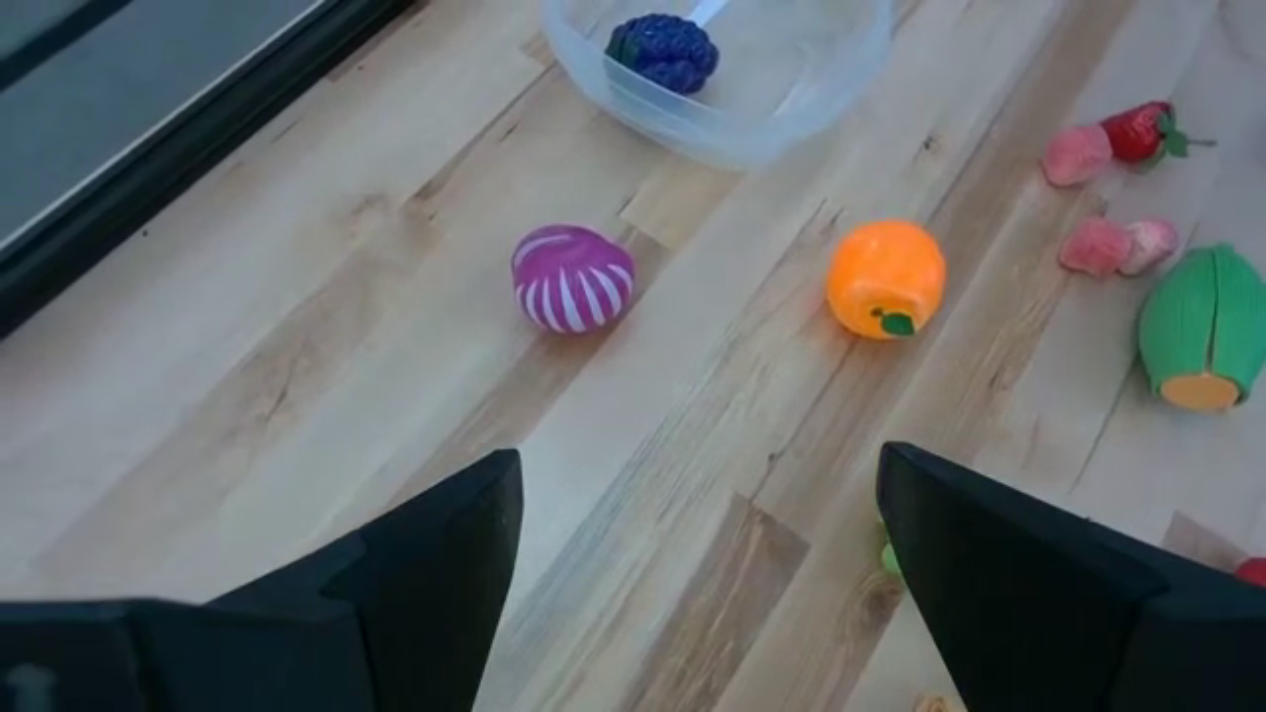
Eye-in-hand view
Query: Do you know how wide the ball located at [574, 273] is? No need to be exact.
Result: Probably around 0.05 meters.
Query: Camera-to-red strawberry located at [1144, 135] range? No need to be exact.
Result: 0.35 meters.
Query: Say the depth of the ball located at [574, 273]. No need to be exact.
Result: That's 0.27 meters.
